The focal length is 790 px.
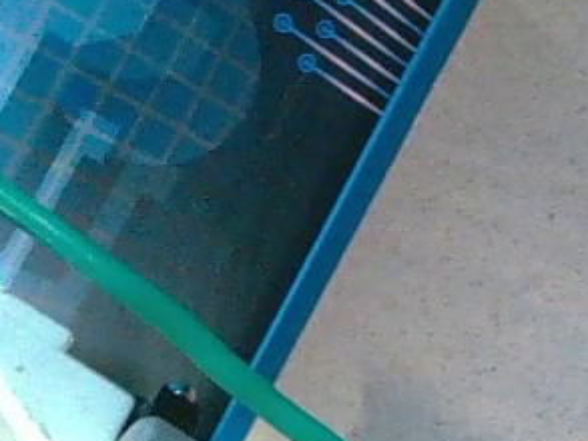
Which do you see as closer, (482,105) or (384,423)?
(384,423)

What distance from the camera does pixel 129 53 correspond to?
0.678 metres

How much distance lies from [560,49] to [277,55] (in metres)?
0.262

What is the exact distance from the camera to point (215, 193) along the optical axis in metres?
0.731

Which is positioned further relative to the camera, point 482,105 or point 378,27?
point 378,27

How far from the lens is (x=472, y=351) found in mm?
519

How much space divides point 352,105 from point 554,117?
0.252m

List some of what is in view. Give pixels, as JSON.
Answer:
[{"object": "green cable", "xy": [61, 235]}]

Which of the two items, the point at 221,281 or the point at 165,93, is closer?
the point at 165,93

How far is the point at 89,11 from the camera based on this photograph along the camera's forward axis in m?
0.659

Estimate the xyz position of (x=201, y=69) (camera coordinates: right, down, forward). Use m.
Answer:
(-0.078, -0.132, 0.703)

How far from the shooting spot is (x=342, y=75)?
2.487ft

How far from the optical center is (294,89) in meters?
0.741

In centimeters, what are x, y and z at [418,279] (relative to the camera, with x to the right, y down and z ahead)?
(9.7, 4.6, 60.4)

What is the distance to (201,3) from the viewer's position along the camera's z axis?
0.693 m

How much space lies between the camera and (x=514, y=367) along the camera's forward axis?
48.2cm

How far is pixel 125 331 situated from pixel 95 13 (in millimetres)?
273

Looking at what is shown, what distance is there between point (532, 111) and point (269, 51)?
0.259m
